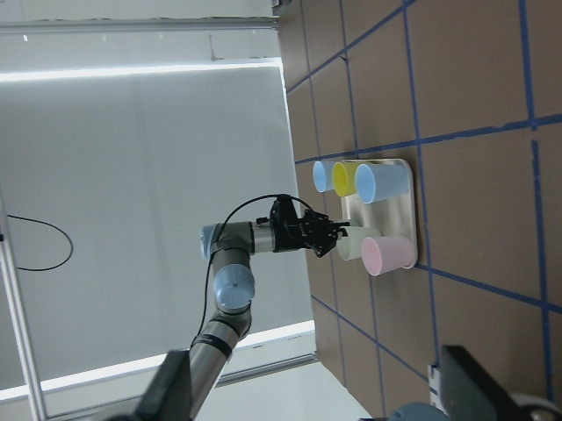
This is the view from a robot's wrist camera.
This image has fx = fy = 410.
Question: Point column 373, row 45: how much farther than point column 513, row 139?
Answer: 0.9 feet

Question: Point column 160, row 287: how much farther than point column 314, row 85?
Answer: 1.4 feet

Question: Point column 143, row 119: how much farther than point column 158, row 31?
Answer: 0.7 feet

